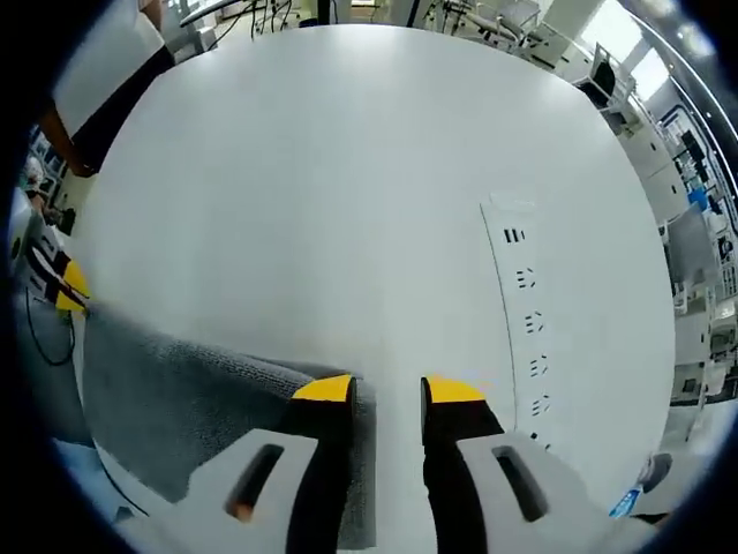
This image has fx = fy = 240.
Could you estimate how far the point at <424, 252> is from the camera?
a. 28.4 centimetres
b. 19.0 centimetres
b
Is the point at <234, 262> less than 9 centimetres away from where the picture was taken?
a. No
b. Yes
a
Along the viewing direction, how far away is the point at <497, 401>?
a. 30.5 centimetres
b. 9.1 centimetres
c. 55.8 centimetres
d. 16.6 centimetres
d
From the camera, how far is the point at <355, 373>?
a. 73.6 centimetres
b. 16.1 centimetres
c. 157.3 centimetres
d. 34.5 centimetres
b
